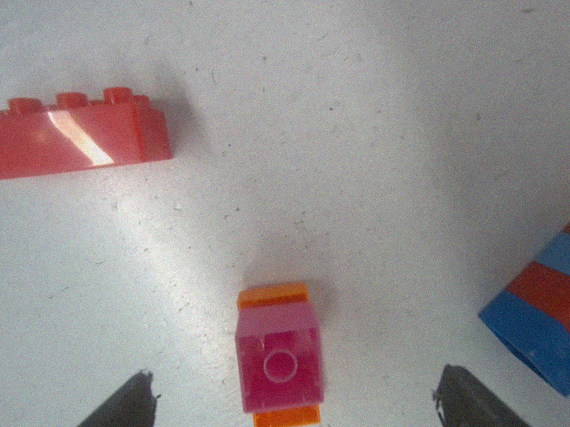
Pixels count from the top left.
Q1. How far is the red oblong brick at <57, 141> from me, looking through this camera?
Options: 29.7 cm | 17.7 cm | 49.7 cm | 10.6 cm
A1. 10.6 cm

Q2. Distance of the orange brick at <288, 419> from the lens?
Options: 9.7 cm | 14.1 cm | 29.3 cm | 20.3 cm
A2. 14.1 cm

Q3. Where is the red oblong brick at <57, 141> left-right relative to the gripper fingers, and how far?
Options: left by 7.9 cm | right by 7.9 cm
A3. left by 7.9 cm

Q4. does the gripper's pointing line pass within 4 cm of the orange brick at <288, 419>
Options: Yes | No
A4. No

